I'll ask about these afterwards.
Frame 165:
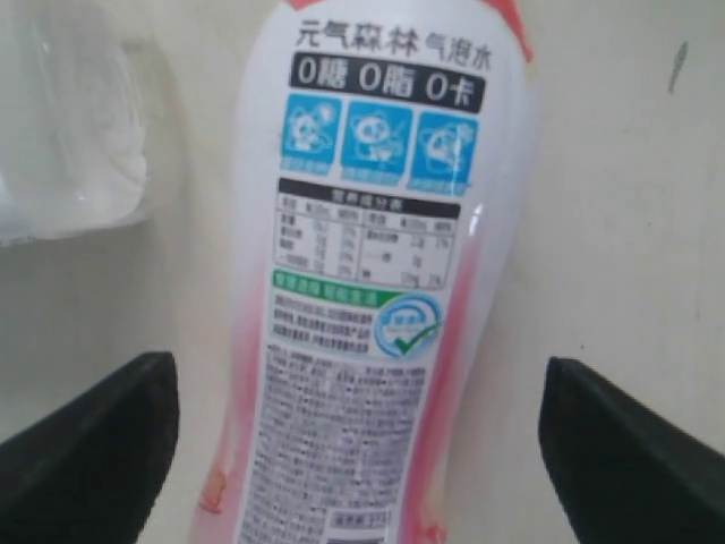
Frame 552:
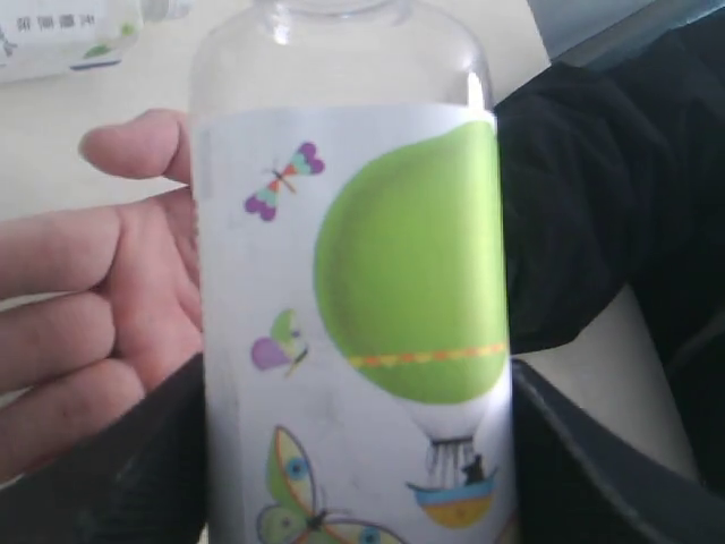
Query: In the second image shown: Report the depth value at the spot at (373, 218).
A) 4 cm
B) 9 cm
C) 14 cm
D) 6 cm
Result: B)
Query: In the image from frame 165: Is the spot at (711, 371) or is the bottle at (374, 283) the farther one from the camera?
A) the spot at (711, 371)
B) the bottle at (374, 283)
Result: A)
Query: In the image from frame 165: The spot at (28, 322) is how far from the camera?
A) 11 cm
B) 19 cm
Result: B)
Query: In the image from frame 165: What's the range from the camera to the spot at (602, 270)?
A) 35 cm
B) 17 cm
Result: B)
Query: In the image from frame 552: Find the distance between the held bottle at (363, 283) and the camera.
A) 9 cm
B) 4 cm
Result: A)
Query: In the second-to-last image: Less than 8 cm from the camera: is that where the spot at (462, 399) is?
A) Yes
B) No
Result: B)
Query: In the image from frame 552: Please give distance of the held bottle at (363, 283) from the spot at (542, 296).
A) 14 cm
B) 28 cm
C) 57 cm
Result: B)
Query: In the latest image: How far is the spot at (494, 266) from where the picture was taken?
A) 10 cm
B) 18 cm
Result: A)
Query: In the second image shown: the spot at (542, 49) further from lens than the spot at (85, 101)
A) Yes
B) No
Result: A)
